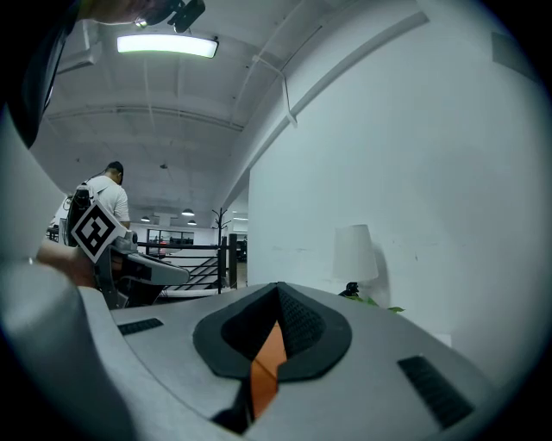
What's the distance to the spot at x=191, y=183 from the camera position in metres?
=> 4.3 m
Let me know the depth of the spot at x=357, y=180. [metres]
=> 0.5 m
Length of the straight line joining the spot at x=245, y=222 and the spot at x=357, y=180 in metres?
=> 4.4 m
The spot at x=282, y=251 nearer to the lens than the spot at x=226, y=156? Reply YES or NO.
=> YES
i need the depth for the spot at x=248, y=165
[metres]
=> 1.8 m
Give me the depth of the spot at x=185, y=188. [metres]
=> 4.4 m
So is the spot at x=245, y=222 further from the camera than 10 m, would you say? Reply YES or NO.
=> NO
